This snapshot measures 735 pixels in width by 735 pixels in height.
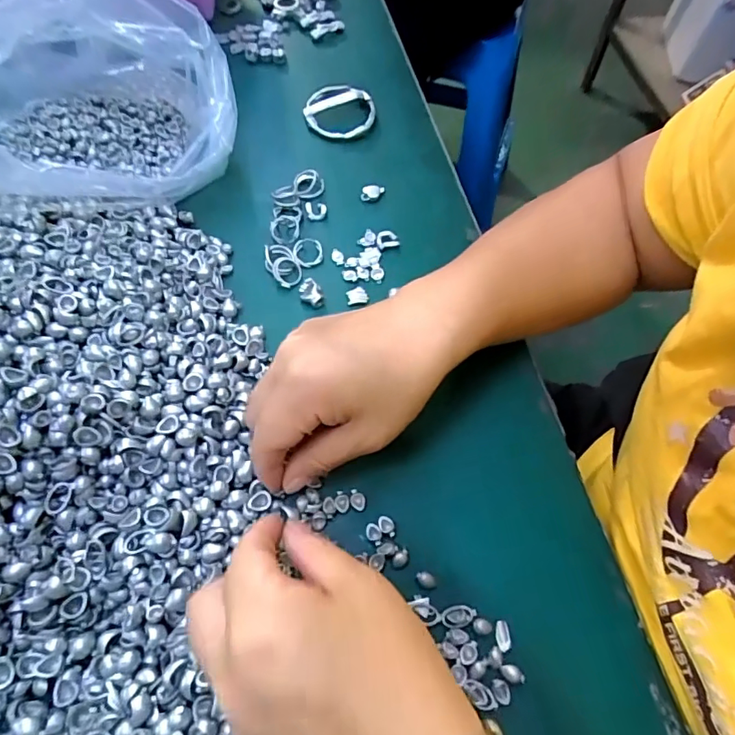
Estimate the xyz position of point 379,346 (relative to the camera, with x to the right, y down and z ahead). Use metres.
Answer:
(0.006, -0.010, 0.236)

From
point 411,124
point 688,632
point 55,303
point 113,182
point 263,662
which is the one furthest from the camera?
point 411,124

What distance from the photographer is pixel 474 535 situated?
0.888 feet

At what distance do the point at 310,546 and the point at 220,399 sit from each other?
115 millimetres

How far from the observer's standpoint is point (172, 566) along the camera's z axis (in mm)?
250

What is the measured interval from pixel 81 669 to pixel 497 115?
111.1 cm

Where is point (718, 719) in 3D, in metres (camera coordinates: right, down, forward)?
(0.129, 0.129, 0.186)

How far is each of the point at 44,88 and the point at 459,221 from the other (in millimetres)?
346

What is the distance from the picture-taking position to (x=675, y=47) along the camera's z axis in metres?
1.222

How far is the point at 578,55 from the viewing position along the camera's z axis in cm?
142.6

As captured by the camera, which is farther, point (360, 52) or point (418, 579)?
point (360, 52)

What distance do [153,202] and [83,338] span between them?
0.405 feet

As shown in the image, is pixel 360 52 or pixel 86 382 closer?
pixel 86 382

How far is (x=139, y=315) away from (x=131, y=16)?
221mm

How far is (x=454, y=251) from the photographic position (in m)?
0.370

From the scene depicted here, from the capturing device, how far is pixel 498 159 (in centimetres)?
114.5

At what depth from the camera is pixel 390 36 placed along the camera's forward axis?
1.571 feet

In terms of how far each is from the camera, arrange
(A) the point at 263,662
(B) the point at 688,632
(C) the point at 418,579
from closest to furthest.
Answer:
1. (A) the point at 263,662
2. (B) the point at 688,632
3. (C) the point at 418,579

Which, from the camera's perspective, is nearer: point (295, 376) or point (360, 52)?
point (295, 376)

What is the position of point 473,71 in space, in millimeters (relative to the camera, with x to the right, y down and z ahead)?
(187, -523, 898)

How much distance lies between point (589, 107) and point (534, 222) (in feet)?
4.620

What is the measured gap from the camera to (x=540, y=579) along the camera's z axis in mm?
261

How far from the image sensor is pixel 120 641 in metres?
0.239
